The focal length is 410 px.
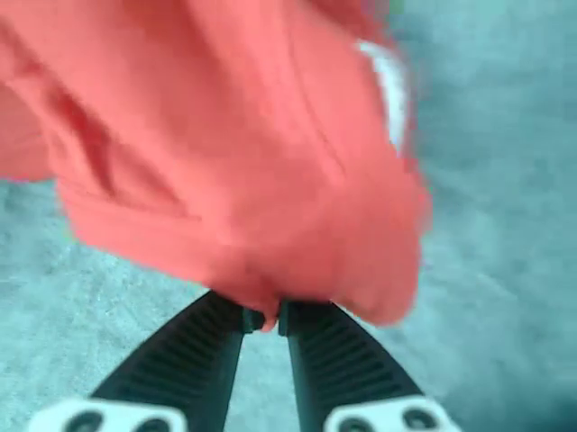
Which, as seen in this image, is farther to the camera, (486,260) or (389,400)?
(486,260)

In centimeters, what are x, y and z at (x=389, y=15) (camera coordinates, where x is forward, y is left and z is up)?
(13.5, -3.4, 6.5)

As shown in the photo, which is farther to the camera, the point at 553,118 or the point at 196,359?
the point at 553,118

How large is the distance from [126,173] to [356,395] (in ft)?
0.309

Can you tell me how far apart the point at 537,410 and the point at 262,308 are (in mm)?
184

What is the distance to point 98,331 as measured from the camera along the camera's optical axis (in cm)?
19.6

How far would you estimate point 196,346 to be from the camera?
0.098 meters

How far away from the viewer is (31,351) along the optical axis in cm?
20.4

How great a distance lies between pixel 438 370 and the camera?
0.203m

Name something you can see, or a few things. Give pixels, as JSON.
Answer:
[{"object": "red shirt", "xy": [226, 153]}]

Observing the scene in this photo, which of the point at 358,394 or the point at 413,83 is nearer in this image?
the point at 358,394

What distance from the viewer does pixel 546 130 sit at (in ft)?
0.493

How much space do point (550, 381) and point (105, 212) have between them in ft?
0.731

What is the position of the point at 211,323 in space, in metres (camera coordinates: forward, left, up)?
(0.107, 0.019, -0.029)

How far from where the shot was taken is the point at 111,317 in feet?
0.632

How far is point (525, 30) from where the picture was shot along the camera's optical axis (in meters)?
0.136

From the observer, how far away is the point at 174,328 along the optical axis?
10.2cm
